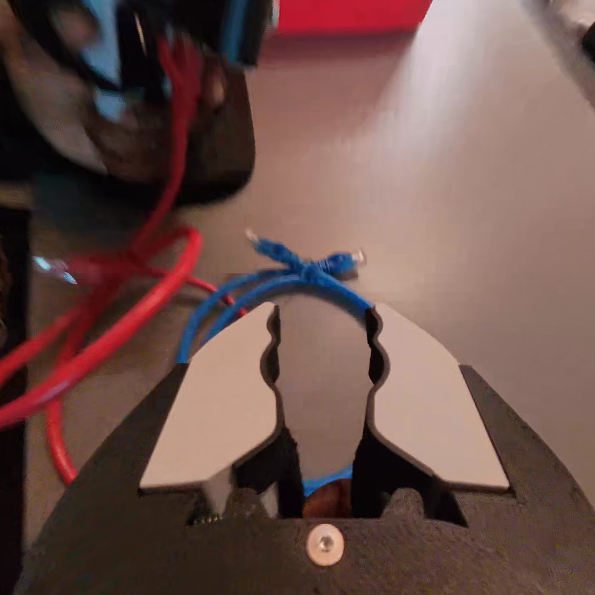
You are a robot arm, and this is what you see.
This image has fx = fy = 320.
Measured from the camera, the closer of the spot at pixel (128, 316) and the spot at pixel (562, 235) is the spot at pixel (128, 316).
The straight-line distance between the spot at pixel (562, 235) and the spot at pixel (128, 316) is 355 millimetres.
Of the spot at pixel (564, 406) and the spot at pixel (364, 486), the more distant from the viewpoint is the spot at pixel (564, 406).
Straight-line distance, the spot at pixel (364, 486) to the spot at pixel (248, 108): 302 millimetres.
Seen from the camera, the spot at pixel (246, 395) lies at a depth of 82 millimetres.
